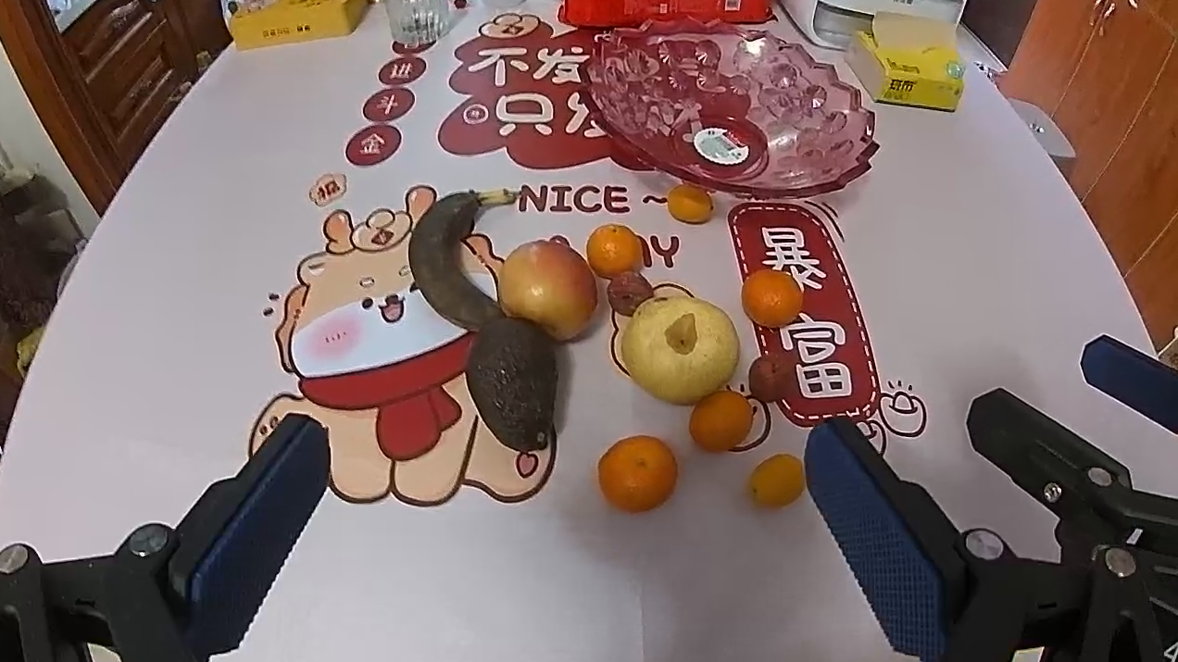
Which side of the image, right or left, is nearer to the yellow tissue box @ x=314, y=9?
Left

If this picture were projected onto a translucent screen, which side would the yellow tissue box @ x=314, y=9 be on for someone watching from behind it: left or right?
Right

